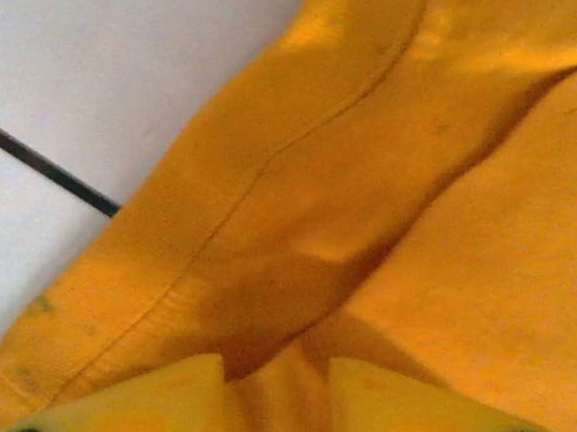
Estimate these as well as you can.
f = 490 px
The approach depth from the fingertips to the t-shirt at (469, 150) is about 3 centimetres.
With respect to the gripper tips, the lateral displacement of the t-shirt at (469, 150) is 4 centimetres to the right.
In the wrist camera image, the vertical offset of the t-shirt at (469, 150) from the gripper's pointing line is 4 centimetres up.
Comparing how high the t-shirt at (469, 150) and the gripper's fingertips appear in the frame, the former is higher.
